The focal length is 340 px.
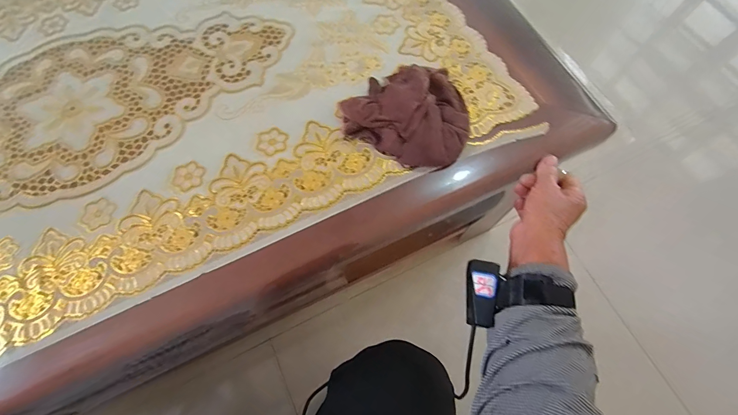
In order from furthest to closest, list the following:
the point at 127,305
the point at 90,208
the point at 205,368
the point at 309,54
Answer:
the point at 205,368
the point at 309,54
the point at 90,208
the point at 127,305

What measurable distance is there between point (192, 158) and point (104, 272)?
0.17 m

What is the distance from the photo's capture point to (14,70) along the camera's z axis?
52.3 cm

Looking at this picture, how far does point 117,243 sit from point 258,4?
0.42 metres

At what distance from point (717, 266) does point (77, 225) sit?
6.321ft

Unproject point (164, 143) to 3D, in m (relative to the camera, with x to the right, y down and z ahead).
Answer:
(-0.283, -0.088, 0.476)

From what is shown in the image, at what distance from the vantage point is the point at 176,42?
1.759 ft

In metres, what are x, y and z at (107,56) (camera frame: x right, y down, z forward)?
(-0.403, -0.233, 0.529)

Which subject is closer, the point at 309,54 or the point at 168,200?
the point at 168,200

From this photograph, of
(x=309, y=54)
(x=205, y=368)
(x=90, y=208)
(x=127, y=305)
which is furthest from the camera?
(x=205, y=368)

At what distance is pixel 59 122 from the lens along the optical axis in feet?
1.60

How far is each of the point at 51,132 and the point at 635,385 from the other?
4.043 feet

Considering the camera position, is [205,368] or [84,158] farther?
[205,368]

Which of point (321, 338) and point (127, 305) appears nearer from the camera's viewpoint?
point (127, 305)

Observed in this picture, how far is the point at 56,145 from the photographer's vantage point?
47.3 centimetres

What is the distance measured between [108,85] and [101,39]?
93 millimetres

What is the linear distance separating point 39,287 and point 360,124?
0.43 metres

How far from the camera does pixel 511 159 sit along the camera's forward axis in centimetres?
48.8

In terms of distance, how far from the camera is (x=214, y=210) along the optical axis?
441mm

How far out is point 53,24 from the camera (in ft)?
1.81

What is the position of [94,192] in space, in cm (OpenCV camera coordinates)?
(-36.0, -2.0, 45.1)

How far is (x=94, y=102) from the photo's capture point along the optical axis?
0.50 metres

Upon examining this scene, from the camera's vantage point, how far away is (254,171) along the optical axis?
45.7 cm
